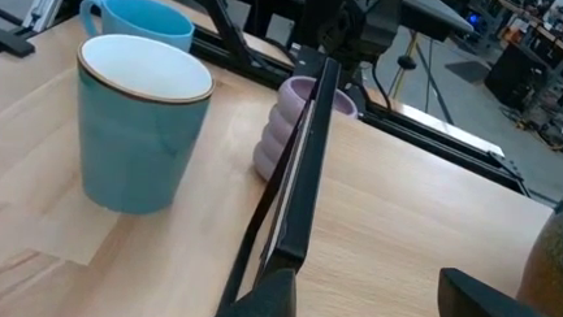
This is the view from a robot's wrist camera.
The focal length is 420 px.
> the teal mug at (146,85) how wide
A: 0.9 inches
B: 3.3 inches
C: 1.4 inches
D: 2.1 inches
B
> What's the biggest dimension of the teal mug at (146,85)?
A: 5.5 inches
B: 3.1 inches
A
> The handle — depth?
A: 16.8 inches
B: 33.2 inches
A
